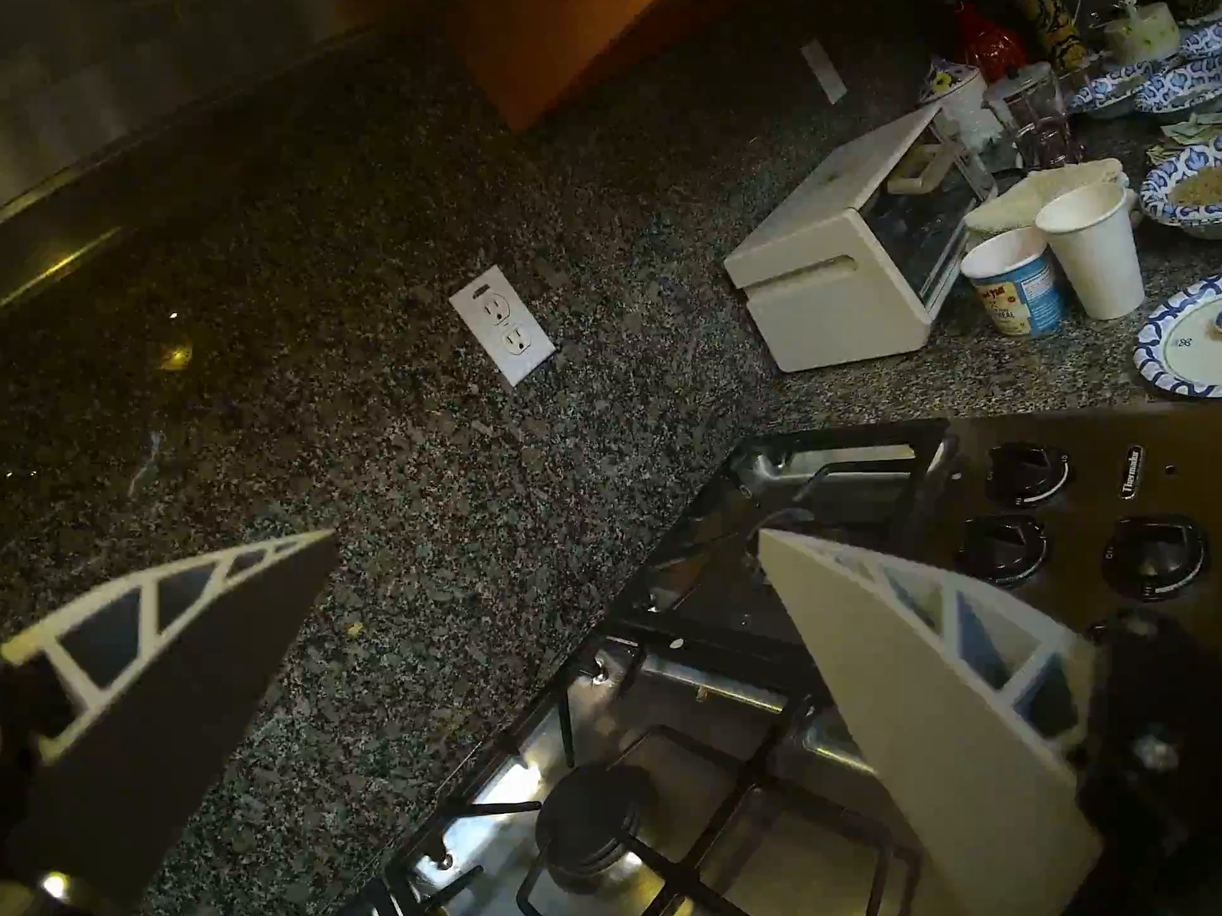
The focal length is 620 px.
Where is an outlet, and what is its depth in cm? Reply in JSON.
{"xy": [492, 311], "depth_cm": 64.6}
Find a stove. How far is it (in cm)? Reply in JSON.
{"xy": [679, 832], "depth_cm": 36.2}
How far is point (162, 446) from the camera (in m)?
0.479
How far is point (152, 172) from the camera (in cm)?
49.0
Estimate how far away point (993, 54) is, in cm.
113.5
